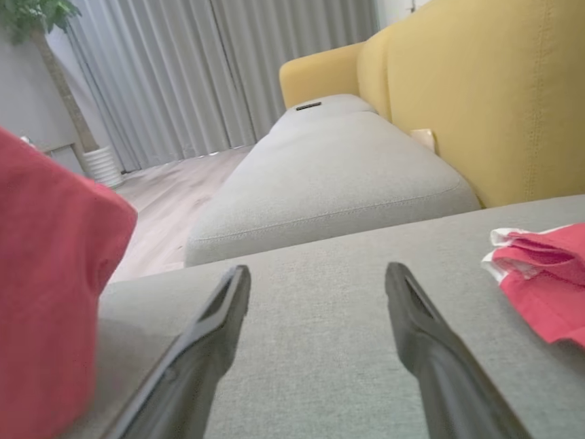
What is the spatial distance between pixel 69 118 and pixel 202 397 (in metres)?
3.936

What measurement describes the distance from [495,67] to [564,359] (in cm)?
47.2

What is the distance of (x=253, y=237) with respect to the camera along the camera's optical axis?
59.8cm

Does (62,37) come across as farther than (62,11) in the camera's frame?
Yes

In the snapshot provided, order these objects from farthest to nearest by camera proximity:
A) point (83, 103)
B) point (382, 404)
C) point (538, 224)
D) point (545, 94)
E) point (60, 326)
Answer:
point (83, 103), point (545, 94), point (538, 224), point (60, 326), point (382, 404)

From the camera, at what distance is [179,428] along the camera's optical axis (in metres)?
0.059

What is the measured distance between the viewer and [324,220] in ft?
1.899

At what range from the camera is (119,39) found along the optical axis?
350.4cm

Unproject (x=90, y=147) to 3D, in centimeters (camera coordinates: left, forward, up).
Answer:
(188.7, 327.8, 66.4)

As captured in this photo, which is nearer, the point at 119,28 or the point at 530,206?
the point at 530,206

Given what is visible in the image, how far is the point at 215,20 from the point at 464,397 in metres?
3.919

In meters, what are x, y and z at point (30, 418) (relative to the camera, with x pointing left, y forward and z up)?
(0.153, 0.189, -0.116)

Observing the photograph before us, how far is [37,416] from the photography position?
19.1 cm

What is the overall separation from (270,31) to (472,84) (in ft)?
10.679

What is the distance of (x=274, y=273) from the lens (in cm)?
34.4

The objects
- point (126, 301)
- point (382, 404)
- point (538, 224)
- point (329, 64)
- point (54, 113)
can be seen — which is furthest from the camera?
point (54, 113)

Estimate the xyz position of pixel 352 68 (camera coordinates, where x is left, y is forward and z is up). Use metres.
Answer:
(-0.452, 2.589, 1.128)

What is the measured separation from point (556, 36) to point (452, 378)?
0.520m

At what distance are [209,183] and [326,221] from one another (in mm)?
2077

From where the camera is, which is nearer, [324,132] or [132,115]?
[324,132]

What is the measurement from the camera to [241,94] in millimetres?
3624

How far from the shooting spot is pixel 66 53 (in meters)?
3.403

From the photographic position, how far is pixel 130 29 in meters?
3.460
